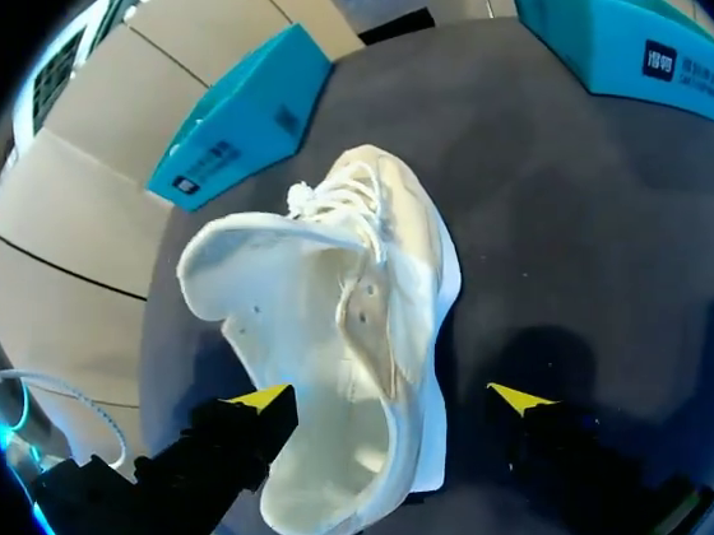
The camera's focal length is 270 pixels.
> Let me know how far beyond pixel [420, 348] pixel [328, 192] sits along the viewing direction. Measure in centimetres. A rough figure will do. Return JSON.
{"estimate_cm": 4}
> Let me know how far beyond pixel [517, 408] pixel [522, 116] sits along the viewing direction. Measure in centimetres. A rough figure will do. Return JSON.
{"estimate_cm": 14}
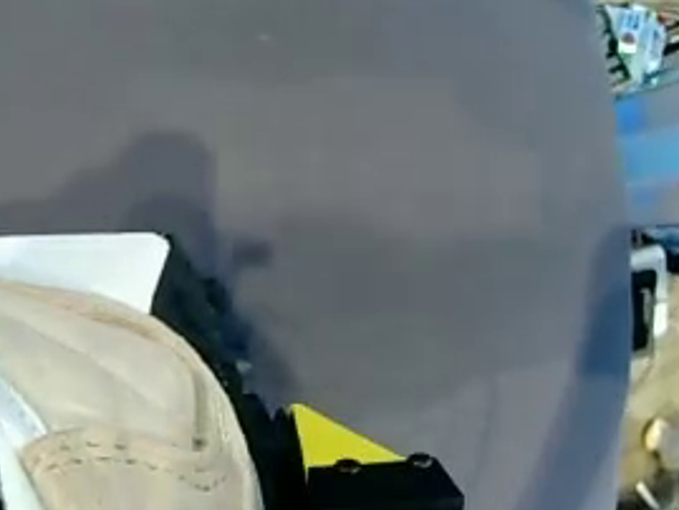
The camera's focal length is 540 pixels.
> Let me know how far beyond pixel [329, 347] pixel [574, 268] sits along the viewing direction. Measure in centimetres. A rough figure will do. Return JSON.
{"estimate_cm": 7}
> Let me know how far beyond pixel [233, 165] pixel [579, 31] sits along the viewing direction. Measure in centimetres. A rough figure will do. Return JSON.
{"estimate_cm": 10}
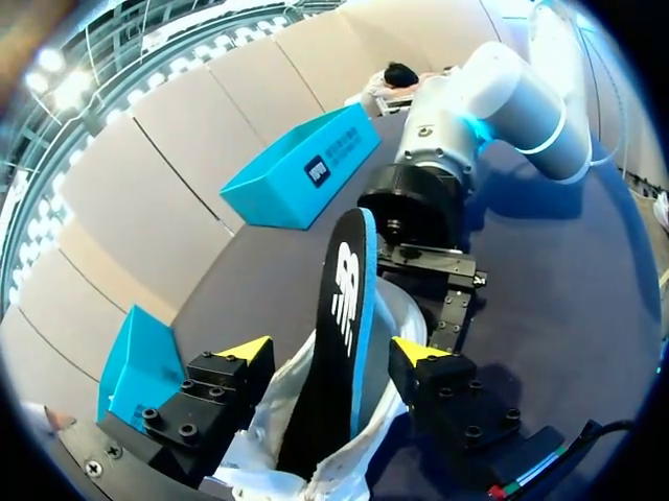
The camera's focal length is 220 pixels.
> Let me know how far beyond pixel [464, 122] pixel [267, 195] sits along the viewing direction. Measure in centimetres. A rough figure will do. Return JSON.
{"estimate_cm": 23}
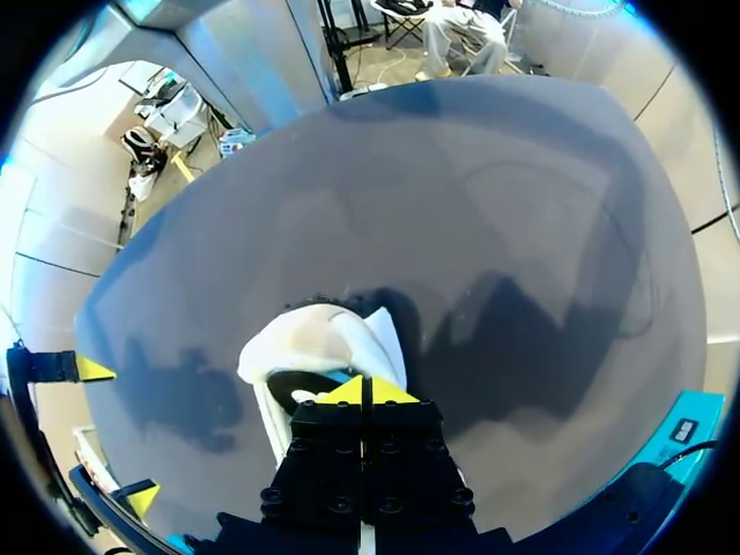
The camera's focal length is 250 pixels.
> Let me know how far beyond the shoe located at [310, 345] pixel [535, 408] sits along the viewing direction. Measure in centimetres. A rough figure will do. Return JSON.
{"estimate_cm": 8}
